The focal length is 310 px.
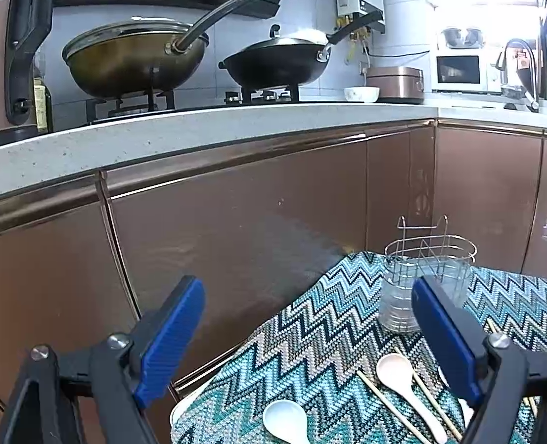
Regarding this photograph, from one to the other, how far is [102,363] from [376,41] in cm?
198.1

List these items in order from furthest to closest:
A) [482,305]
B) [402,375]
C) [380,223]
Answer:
[380,223] > [482,305] > [402,375]

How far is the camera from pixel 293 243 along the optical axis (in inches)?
21.16

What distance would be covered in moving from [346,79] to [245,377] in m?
1.546

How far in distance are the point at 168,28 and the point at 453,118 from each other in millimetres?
1044

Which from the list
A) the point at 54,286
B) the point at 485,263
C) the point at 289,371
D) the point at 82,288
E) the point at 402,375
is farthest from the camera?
the point at 485,263

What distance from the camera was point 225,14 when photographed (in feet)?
1.311

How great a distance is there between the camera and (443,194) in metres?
1.109

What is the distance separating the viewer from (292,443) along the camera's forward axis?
27.0 centimetres

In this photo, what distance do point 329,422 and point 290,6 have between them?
1451 mm

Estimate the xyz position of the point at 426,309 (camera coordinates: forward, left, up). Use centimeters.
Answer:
(10.1, -5.7, -3.5)

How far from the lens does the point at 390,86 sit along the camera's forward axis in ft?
4.444

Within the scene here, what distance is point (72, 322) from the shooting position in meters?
0.286

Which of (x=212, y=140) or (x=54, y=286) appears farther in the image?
(x=212, y=140)

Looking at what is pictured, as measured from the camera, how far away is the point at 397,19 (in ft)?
4.638

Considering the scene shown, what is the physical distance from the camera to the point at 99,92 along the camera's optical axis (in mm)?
491

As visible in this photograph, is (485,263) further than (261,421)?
Yes

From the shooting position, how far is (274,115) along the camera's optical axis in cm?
43.5

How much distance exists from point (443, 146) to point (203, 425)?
1197mm

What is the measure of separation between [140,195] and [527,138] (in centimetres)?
118.8

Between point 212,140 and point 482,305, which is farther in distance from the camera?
point 482,305

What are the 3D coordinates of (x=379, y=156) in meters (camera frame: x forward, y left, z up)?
(0.713, -0.262, 0.161)

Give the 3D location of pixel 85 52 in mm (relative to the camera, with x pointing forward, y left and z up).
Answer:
(410, 354, 291)
